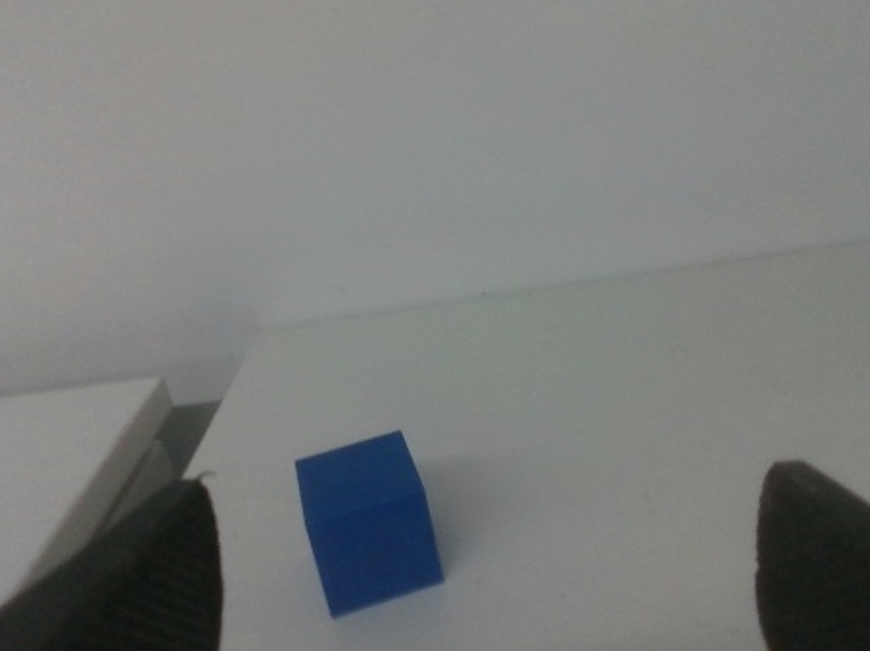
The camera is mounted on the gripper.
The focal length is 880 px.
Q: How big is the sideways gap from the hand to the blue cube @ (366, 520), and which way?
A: Close to 4.2 centimeters to the left.
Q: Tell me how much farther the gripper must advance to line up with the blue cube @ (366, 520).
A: 20.3 centimeters ahead.
